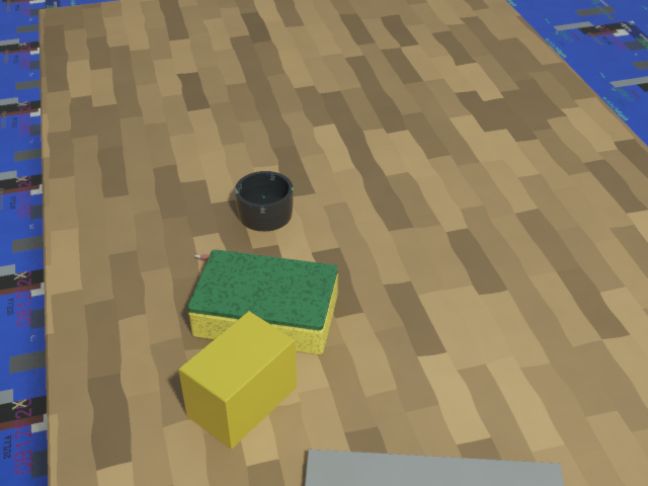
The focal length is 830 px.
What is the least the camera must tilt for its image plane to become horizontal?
48°
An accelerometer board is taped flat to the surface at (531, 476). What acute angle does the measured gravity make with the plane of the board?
90°
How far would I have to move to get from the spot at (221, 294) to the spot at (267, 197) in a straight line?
15.5 centimeters
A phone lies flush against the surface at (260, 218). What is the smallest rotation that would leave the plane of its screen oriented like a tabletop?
88°
